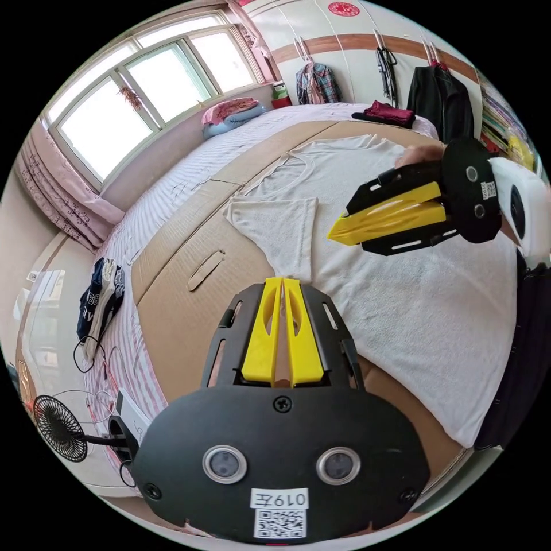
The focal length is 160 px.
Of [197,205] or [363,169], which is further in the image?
[197,205]

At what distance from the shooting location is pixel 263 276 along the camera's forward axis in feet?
1.132

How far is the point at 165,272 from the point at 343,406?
24.24 inches

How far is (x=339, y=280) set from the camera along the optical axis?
28.2 cm

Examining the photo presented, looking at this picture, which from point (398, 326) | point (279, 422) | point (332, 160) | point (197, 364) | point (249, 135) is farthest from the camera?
point (249, 135)

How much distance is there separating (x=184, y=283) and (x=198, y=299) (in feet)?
0.308

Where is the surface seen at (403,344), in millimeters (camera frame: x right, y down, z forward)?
(198, 103, 197)

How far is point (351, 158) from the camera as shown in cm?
44.0

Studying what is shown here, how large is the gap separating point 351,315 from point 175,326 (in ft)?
1.380

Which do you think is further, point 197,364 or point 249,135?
point 249,135

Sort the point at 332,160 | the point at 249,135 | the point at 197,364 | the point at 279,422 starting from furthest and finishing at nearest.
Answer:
the point at 249,135 > the point at 332,160 > the point at 197,364 > the point at 279,422

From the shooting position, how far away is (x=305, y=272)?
311 millimetres

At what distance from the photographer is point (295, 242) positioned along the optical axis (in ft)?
1.155

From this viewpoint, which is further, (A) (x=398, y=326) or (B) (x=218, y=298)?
(B) (x=218, y=298)

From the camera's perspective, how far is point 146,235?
794 mm

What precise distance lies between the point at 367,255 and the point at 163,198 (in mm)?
1482

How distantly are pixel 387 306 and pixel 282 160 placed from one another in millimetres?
652

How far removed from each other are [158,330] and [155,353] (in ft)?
0.222

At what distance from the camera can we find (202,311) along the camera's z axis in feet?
1.177

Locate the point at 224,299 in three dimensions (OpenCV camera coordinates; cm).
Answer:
(-12.2, 4.7, 35.4)

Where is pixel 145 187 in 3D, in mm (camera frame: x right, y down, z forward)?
(-1937, -1333, 1649)

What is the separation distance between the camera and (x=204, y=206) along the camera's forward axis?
23.36 inches

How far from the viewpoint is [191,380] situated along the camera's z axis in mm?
288
